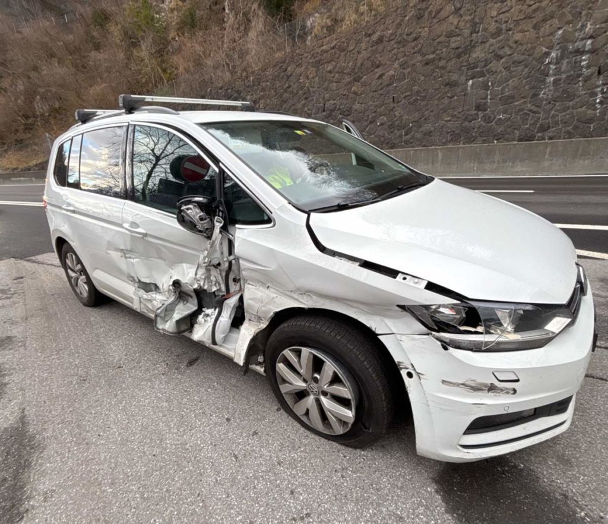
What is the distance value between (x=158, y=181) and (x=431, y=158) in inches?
460

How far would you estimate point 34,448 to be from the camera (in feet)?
7.28

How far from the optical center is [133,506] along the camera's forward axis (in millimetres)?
1820

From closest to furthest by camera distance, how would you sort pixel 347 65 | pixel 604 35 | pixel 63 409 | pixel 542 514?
1. pixel 542 514
2. pixel 63 409
3. pixel 604 35
4. pixel 347 65

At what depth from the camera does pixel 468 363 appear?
153 cm

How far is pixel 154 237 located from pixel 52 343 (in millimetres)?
1717

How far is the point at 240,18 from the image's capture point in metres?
18.9

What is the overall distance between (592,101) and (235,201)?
12.5m

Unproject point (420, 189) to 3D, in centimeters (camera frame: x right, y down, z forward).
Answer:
(81, -50, 261)

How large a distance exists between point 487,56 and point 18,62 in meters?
37.5

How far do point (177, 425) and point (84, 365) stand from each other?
1.22 metres

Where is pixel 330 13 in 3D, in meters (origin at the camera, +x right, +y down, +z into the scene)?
(1.08, -10.11, 15.34)

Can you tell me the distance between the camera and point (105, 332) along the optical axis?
11.5ft

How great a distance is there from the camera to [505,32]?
1139cm

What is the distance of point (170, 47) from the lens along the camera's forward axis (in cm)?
2508

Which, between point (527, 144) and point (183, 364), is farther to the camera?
point (527, 144)

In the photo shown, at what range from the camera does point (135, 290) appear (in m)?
3.01

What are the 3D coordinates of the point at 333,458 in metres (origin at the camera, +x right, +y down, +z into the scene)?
(0.16, 1.05, 2.01)

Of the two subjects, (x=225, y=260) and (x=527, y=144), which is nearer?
(x=225, y=260)

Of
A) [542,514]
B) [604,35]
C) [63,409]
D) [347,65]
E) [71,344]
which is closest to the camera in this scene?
[542,514]

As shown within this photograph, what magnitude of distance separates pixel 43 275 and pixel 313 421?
16.4 ft

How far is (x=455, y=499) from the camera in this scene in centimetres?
175

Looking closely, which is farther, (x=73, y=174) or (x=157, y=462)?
(x=73, y=174)
